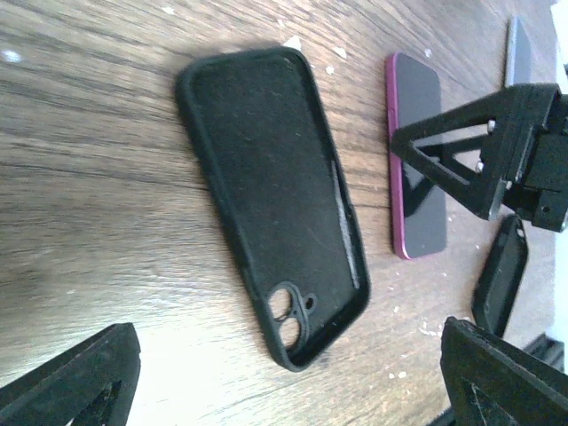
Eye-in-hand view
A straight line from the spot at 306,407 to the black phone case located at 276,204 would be 115 mm long.
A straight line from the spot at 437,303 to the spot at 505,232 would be 161 mm long.
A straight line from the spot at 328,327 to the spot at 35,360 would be 137 mm long.
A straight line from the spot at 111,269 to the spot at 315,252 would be 103 mm long.
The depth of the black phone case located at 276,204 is 169 mm.
